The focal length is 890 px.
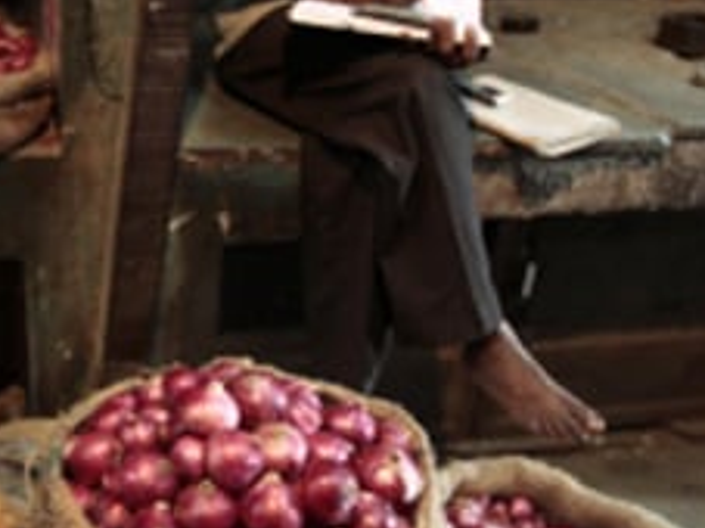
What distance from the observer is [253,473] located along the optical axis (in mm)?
1468

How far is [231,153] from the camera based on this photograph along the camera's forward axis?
215 cm

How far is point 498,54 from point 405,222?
1.09 metres

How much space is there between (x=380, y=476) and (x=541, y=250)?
1727 millimetres

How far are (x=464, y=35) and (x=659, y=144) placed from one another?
2.21 ft

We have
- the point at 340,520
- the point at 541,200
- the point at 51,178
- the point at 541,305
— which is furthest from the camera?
the point at 541,305

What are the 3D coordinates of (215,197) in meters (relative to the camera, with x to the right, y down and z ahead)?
(-0.34, -0.16, 2.18)

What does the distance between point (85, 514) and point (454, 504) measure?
1103 millimetres

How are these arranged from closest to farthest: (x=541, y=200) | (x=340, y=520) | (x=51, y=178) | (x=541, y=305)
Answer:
(x=340, y=520) → (x=51, y=178) → (x=541, y=200) → (x=541, y=305)

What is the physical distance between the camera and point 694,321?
11.7ft

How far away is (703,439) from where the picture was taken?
361cm

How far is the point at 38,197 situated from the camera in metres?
1.98

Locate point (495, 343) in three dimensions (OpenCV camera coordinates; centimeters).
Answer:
(32, 18, 234)

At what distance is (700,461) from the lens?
3514 millimetres

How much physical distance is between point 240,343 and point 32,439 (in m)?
0.87

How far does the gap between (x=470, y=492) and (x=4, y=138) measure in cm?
143

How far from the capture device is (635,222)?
3.27 metres

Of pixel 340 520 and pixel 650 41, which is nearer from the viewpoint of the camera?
pixel 340 520

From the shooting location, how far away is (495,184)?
2421mm

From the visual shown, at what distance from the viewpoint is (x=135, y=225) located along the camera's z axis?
6.72ft

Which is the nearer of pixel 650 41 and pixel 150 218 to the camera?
pixel 150 218

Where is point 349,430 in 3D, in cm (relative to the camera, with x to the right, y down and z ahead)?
(-2, 29, 166)

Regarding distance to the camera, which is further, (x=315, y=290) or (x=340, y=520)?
(x=315, y=290)
